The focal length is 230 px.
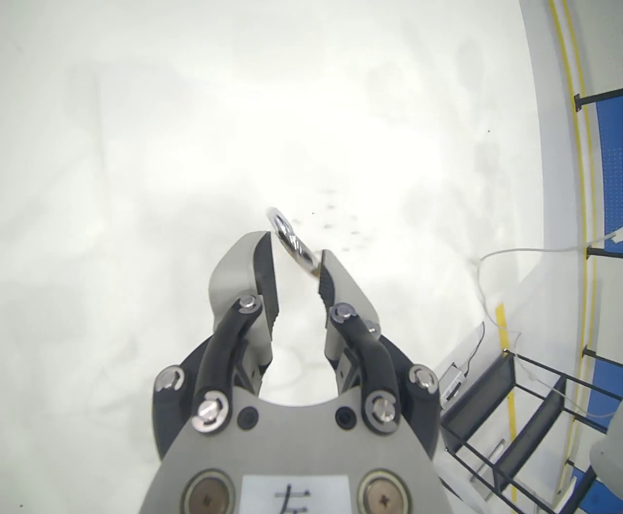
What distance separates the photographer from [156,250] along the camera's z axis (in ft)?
0.518

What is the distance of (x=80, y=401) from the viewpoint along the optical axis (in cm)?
15.5

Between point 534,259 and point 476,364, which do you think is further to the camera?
point 476,364

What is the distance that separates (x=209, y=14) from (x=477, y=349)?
2133 millimetres

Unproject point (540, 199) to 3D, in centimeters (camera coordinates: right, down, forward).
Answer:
(40.9, -9.9, 37.4)

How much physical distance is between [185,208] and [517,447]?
2009mm

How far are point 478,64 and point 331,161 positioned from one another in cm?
24.2

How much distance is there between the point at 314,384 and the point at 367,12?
0.353 m

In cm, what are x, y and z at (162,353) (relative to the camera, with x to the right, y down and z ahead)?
(-10.7, 7.3, 17.3)

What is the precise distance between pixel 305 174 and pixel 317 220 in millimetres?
39

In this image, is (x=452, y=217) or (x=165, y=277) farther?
(x=452, y=217)

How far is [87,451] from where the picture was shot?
0.162m

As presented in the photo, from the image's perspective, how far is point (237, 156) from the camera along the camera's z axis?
0.168 metres

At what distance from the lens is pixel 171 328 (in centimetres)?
17.2

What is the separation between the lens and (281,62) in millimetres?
168

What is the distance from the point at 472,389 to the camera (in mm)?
1530

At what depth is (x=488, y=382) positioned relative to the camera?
5.137 ft

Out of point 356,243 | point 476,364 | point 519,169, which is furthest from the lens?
point 476,364

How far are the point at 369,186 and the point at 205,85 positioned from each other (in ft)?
0.503

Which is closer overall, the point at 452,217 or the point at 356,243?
the point at 356,243

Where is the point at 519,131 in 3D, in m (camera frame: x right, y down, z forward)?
(0.310, -0.181, 0.310)

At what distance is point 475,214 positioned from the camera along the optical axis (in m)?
0.299

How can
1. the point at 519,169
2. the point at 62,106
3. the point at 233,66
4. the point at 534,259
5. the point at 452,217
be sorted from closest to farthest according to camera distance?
the point at 62,106 < the point at 233,66 < the point at 452,217 < the point at 519,169 < the point at 534,259
